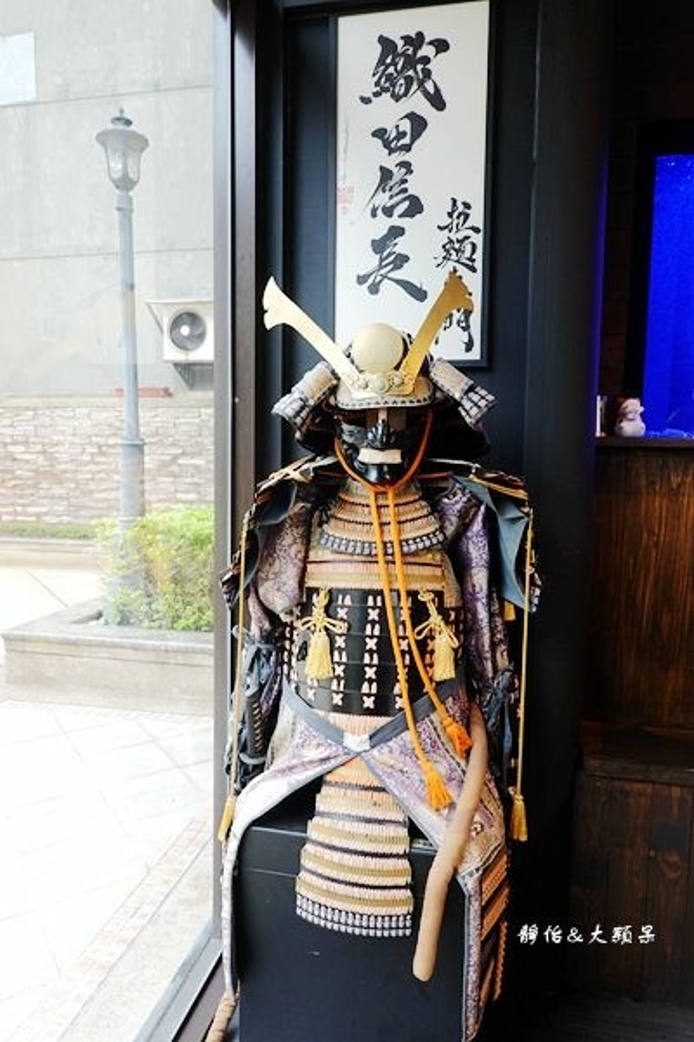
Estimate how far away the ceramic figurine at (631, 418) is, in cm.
172.0
